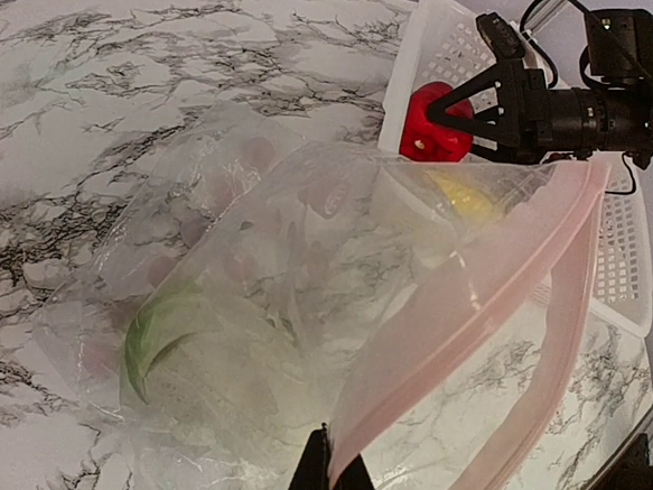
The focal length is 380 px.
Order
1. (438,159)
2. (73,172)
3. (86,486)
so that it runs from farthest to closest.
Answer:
(438,159), (73,172), (86,486)

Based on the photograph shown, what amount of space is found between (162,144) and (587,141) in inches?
13.88

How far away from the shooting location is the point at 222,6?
1.146ft

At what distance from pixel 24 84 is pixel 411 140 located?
362 mm

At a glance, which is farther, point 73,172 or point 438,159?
point 438,159

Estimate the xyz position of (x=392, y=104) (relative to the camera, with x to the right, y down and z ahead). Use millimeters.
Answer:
(45, -95, 242)

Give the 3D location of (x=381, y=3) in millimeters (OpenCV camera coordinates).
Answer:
(74, -329, 442)

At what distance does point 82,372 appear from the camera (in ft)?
0.696

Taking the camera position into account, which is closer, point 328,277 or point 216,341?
point 216,341

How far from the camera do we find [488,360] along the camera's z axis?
1.073 ft

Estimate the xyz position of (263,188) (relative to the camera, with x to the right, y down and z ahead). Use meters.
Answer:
(-0.050, -0.045, 0.300)

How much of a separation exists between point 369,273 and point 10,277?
28.3 cm

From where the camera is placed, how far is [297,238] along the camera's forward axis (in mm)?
297

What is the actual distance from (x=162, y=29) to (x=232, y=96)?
11.6 centimetres

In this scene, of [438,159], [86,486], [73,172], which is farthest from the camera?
[438,159]

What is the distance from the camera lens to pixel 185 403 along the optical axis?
8.97 inches

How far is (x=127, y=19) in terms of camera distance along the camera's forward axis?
0.305 meters

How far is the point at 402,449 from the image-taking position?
0.272 metres

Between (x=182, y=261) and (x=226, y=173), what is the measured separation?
0.266 feet

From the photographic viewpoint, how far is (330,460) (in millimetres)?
76

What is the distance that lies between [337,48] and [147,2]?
0.719ft

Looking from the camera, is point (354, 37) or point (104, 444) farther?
point (354, 37)

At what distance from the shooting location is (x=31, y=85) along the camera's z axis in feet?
0.828
